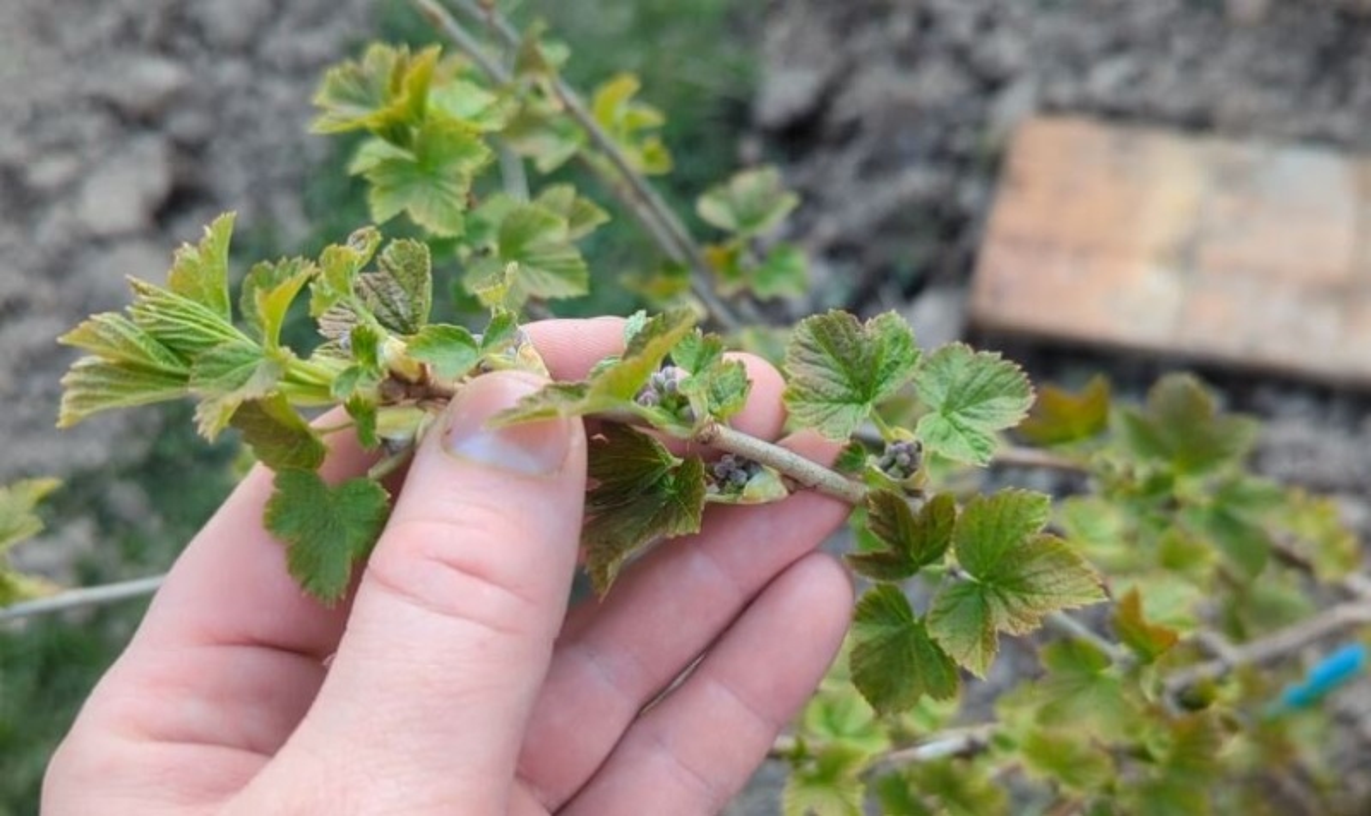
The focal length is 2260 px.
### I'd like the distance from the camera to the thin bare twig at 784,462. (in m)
0.312

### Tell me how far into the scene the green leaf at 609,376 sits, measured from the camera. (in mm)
276

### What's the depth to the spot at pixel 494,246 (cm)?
36.4

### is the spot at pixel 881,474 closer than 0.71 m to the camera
Yes.

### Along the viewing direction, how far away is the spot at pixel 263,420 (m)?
0.294

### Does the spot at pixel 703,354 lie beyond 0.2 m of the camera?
Yes.

